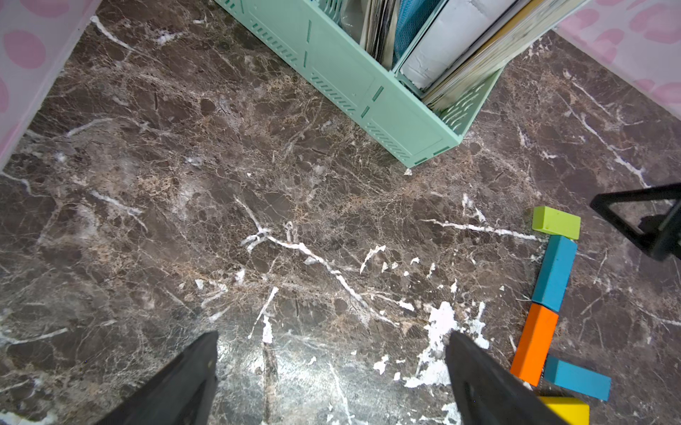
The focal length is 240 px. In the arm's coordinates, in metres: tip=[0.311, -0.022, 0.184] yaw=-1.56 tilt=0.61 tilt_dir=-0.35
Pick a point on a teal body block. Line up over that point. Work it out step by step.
Teal body block: at (561, 250)
Spot straight below the gripper: (294, 277)
Error right in the picture ≈ 0.337 m
Error up in the picture ≈ 0.024 m
Picture right, in the arm's axes = (cos(yaw), sin(yaw)) = (cos(-1.56), sin(-1.56)) = (0.011, -1.000)
Picture up, in the arm's axes = (-sin(yaw), cos(yaw)) = (1.000, 0.011)
Move = error right × picture right + error up × picture up = 0.337 × (0.011, -1.000) + 0.024 × (1.000, 0.011) = (0.028, -0.337) m
Target = tip + move = (0.311, -0.022) + (0.028, -0.337) = (0.339, -0.359) m
Length of the move = √(0.028² + (-0.337)²) = 0.338 m
Lined up to begin with (within 0.02 m)? 0.338 ≥ 0.02, so no
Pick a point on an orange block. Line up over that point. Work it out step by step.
Orange block: at (542, 319)
Spot straight below the gripper: (294, 277)
Error right in the picture ≈ 0.310 m
Error up in the picture ≈ -0.057 m
Picture right, in the arm's axes = (cos(yaw), sin(yaw)) = (cos(-1.56), sin(-1.56)) = (0.011, -1.000)
Picture up, in the arm's axes = (-sin(yaw), cos(yaw)) = (1.000, 0.011)
Move = error right × picture right + error up × picture up = 0.310 × (0.011, -1.000) + (-0.057) × (1.000, 0.011) = (-0.054, -0.311) m
Target = tip + move = (0.311, -0.022) + (-0.054, -0.311) = (0.257, -0.333) m
Length of the move = √((-0.054)² + (-0.311)²) = 0.316 m
Lined up to begin with (within 0.02 m)? 0.316 ≥ 0.02, so no
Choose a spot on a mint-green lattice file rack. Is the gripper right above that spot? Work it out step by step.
Mint-green lattice file rack: at (292, 25)
Spot straight below the gripper: (294, 277)
Error right in the picture ≈ -0.010 m
Error up in the picture ≈ 0.224 m
Picture right, in the arm's axes = (cos(yaw), sin(yaw)) = (cos(-1.56), sin(-1.56)) = (0.011, -1.000)
Picture up, in the arm's axes = (-sin(yaw), cos(yaw)) = (1.000, 0.011)
Move = error right × picture right + error up × picture up = -0.010 × (0.011, -1.000) + 0.224 × (1.000, 0.011) = (0.224, 0.012) m
Target = tip + move = (0.311, -0.022) + (0.224, 0.012) = (0.535, -0.010) m
Length of the move = √(0.224² + 0.012²) = 0.224 m
Lined up (within 0.02 m)? 0.224 ≥ 0.02, so no
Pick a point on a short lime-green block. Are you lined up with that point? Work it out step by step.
Short lime-green block: at (552, 222)
Spot straight below the gripper: (294, 277)
Error right in the picture ≈ 0.333 m
Error up in the picture ≈ 0.058 m
Picture right, in the arm's axes = (cos(yaw), sin(yaw)) = (cos(-1.56), sin(-1.56)) = (0.011, -1.000)
Picture up, in the arm's axes = (-sin(yaw), cos(yaw)) = (1.000, 0.011)
Move = error right × picture right + error up × picture up = 0.333 × (0.011, -1.000) + 0.058 × (1.000, 0.011) = (0.062, -0.332) m
Target = tip + move = (0.311, -0.022) + (0.062, -0.332) = (0.373, -0.354) m
Length of the move = √(0.062² + (-0.332)²) = 0.338 m
Lined up (within 0.02 m)? 0.338 ≥ 0.02, so no
